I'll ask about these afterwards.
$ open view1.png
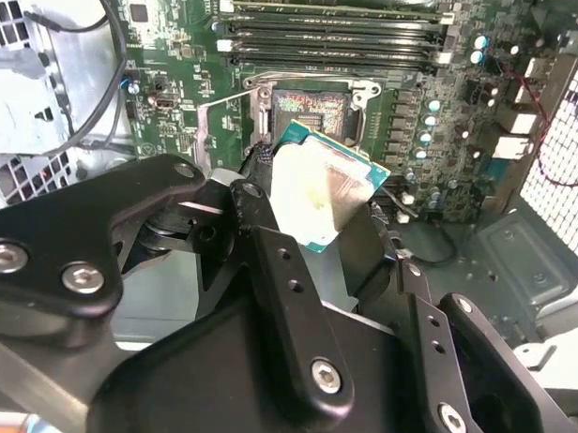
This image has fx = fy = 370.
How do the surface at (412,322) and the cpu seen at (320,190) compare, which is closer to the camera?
the surface at (412,322)
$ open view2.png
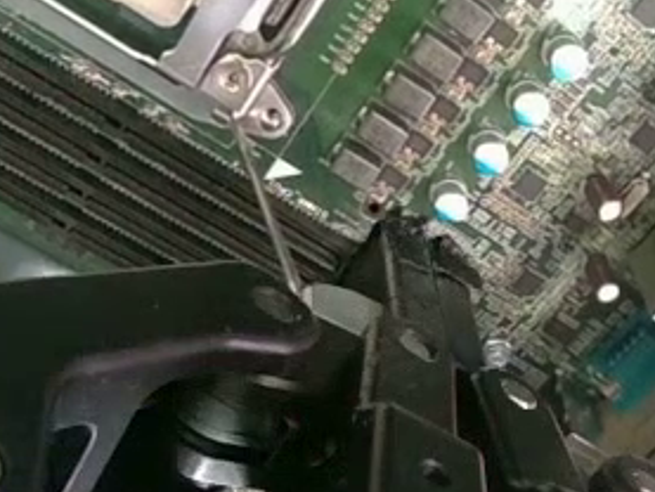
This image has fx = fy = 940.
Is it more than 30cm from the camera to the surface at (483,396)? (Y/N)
N
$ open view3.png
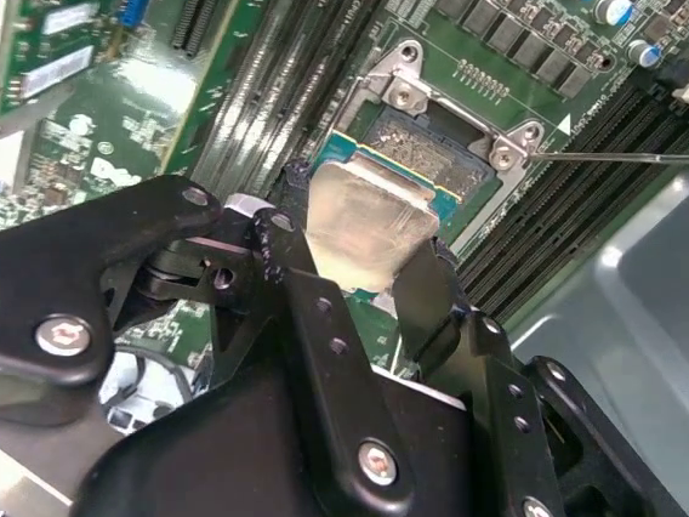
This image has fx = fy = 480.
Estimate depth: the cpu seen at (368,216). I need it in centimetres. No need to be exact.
15cm
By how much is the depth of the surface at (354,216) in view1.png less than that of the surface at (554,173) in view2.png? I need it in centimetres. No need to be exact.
7cm
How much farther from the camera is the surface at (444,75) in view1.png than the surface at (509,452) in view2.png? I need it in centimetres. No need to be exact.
15cm
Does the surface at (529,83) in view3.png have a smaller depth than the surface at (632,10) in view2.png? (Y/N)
Y
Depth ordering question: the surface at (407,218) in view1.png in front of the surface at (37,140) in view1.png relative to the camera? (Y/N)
N
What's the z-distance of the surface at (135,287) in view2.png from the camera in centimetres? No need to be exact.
10cm
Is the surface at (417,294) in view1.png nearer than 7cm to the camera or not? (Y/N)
N
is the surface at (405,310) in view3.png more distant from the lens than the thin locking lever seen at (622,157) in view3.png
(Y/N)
N
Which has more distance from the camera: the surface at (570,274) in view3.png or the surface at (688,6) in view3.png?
the surface at (570,274) in view3.png
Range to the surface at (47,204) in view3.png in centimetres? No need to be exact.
20cm
